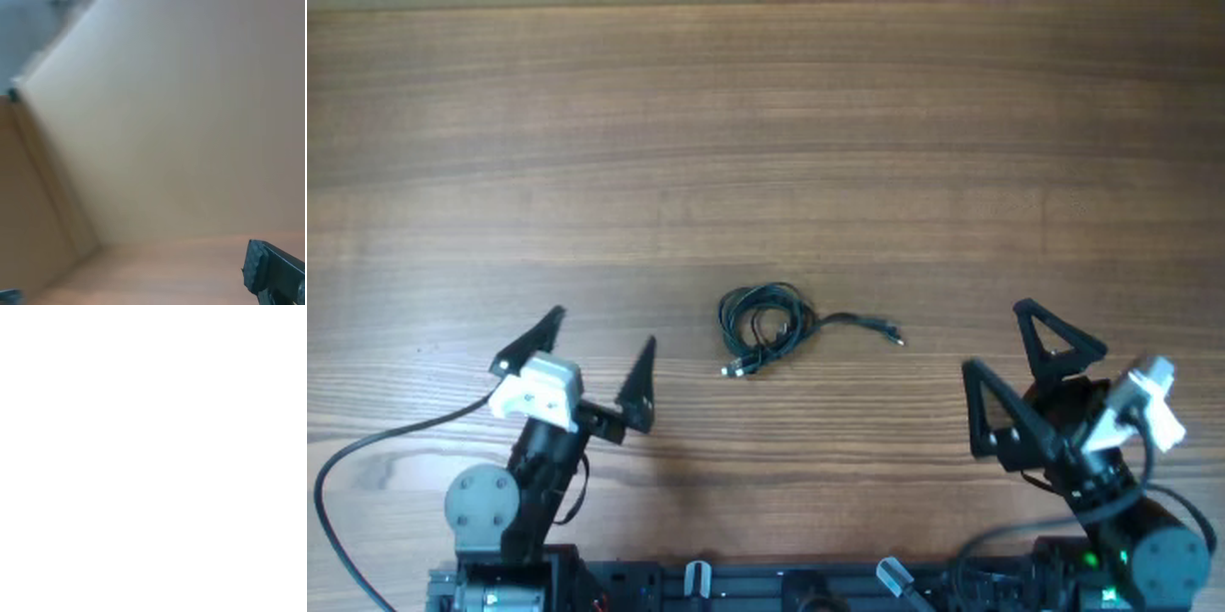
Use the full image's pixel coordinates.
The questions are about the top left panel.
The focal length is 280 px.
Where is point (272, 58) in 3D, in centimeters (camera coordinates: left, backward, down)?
(-22.9, -56.0, -18.3)

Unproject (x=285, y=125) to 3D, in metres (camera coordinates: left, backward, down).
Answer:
(-0.268, -0.591, -0.054)

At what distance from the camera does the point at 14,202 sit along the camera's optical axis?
0.96 metres

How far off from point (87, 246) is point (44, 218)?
0.22 metres

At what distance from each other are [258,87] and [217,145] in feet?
0.54

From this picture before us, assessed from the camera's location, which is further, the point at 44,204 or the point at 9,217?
the point at 44,204

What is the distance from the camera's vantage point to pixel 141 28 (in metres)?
0.70

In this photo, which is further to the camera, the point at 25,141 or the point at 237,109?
the point at 25,141

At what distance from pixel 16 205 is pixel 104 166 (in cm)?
36.1

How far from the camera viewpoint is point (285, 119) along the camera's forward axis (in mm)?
587

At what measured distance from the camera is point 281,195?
25.42 inches

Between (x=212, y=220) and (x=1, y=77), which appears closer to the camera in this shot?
(x=212, y=220)

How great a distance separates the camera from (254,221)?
70.5 centimetres

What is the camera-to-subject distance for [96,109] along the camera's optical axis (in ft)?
2.96

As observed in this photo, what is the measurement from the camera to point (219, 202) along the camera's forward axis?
2.446 feet

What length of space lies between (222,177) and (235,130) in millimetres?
130

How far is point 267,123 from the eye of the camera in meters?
0.61
